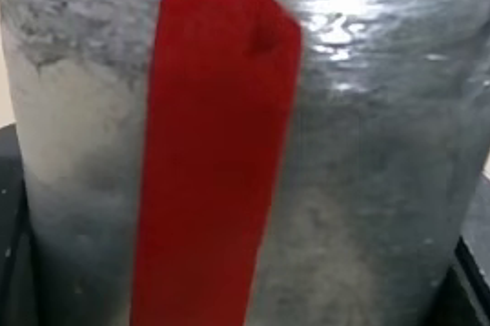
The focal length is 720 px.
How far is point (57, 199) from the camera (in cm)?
6.3
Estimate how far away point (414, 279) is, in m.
0.063
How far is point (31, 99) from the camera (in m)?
0.062
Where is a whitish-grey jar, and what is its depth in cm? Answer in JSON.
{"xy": [301, 110], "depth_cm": 5.4}
